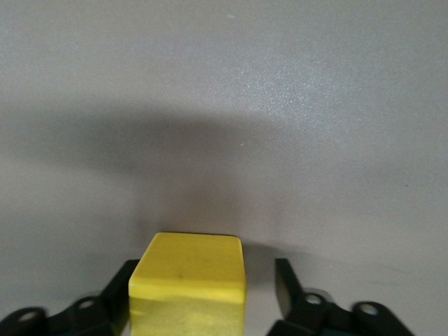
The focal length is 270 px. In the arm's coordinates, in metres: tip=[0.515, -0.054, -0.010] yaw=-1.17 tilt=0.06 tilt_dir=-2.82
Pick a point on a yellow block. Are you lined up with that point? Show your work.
Yellow block: pixel (187, 283)
Spot straight below the gripper: (207, 267)
Error right in the picture ≈ -0.005 m
Error up in the picture ≈ 0.021 m, ignoring height (the point only appears below the landing spot because of the viewpoint)
Picture right, in the arm's axes = (cos(yaw), sin(yaw)) = (cos(-1.17), sin(-1.17)) = (0.390, -0.921)
Picture up, in the arm's axes = (-sin(yaw), cos(yaw)) = (0.921, 0.390)
Move = error right × picture right + error up × picture up = -0.005 × (0.390, -0.921) + 0.021 × (0.921, 0.390) = (0.017, 0.013) m
Goal = tip + move = (0.515, -0.054) + (0.017, 0.013) = (0.532, -0.041) m
Distance to move = √(0.017² + 0.013²) = 0.021 m
Lined up (within 0.02 m)? 0.021 ≥ 0.02, so no
